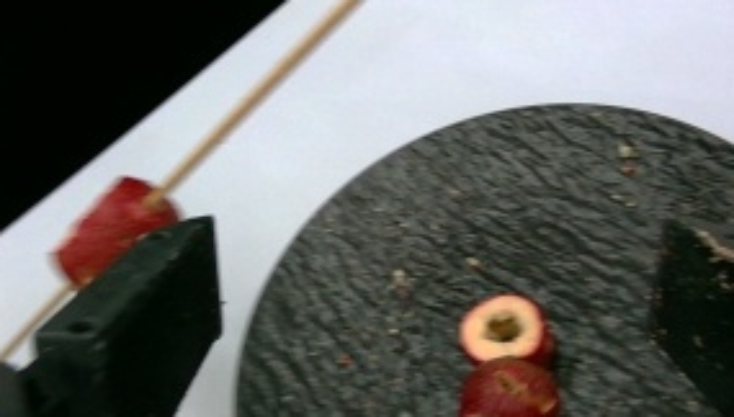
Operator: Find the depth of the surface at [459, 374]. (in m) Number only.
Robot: 0.199
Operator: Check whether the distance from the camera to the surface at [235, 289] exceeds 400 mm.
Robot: No
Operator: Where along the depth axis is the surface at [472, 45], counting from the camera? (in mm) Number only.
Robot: 353
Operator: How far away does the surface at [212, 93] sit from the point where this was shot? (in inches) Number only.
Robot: 19.0
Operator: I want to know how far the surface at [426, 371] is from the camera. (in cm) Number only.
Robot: 20.6
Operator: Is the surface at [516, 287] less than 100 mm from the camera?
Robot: No
